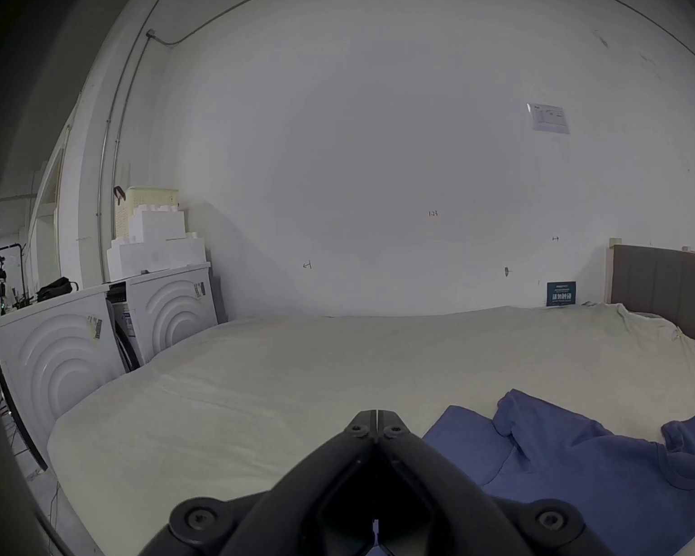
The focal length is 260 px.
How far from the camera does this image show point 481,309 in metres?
1.095

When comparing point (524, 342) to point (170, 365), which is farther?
point (170, 365)

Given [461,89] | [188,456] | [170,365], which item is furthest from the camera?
[461,89]

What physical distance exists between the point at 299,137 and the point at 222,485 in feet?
4.700

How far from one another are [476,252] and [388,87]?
0.945m

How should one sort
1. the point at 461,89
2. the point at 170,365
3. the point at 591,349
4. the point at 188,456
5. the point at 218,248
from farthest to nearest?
the point at 218,248 > the point at 461,89 > the point at 170,365 > the point at 591,349 > the point at 188,456

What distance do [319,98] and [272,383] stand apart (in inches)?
53.80

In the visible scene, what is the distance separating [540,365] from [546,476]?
1.165 ft

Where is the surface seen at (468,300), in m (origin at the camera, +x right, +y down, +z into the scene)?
(0.564, 0.100, 1.109)

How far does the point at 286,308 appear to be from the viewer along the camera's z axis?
1390mm

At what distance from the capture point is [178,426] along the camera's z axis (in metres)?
0.423

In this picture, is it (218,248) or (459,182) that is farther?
(218,248)

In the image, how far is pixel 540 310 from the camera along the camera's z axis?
905mm

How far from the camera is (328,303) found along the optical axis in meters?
1.311

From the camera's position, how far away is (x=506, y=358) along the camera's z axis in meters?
0.572

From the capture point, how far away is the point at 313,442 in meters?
0.386

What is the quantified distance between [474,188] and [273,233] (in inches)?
40.71

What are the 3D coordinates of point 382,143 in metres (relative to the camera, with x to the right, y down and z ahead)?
(0.151, -0.655, 1.129)

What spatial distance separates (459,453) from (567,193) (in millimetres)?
1274

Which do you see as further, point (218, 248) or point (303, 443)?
point (218, 248)

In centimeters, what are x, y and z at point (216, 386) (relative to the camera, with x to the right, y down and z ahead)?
(-36.4, 28.2, 60.2)

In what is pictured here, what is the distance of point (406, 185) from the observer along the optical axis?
1.126 meters

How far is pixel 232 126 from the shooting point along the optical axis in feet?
4.448
